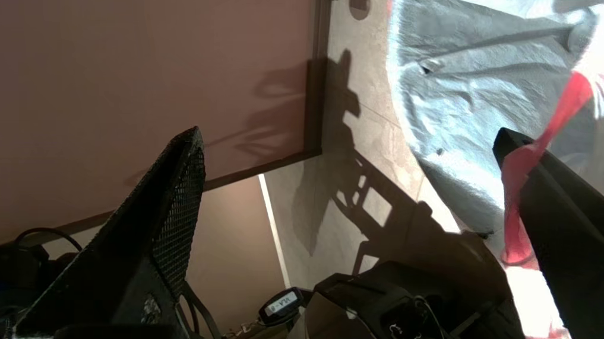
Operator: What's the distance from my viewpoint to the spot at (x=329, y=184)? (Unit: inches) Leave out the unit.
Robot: 37.7
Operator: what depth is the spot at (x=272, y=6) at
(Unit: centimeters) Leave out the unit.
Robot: 69.9
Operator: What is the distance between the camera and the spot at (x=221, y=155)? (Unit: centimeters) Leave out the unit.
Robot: 81.2
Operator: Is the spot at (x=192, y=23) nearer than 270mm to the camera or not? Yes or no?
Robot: No.
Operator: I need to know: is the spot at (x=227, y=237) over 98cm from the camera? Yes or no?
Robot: Yes.
